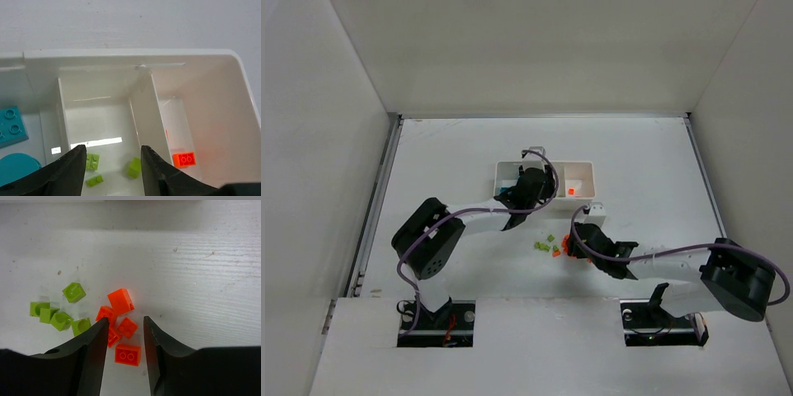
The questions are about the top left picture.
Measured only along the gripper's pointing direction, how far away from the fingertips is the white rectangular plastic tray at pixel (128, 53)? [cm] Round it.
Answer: About 7 cm along the axis.
